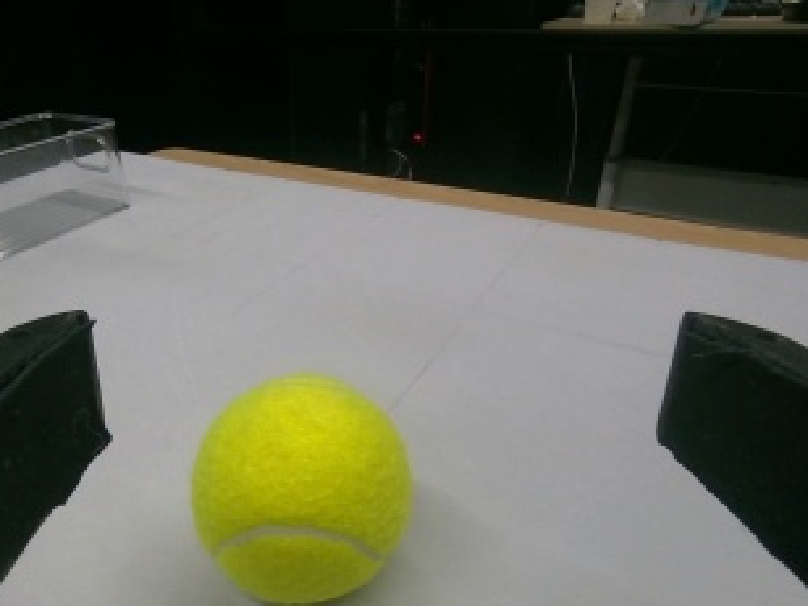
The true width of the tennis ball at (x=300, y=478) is 0.062 m.
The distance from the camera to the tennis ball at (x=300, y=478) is 0.144 m.
